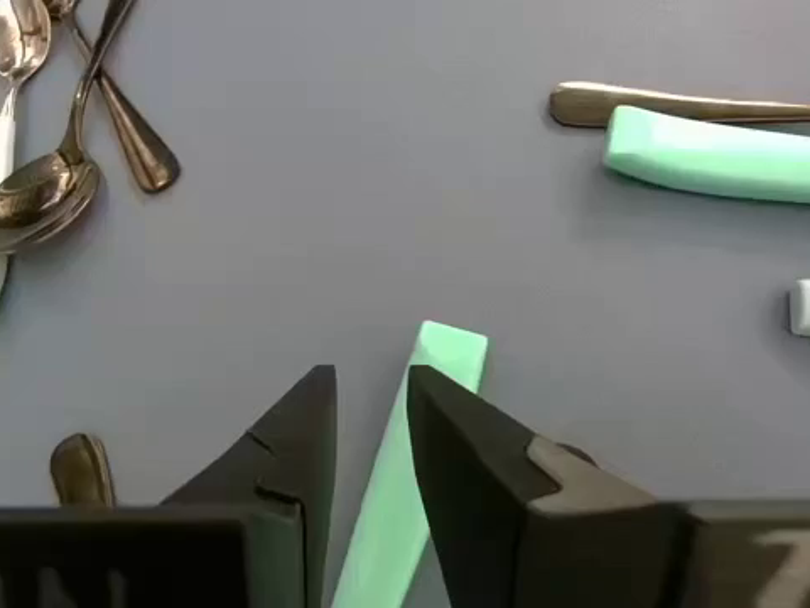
Q: If x were measured leftward from the right edge, which of the pale teal handle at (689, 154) and the image centre would have the higher x, the centre or the object?
A: The centre
Q: Suppose the pale teal handle gets flicked horizontally so it leaves the picture as soon as possible. Does it go right or left?
A: Right
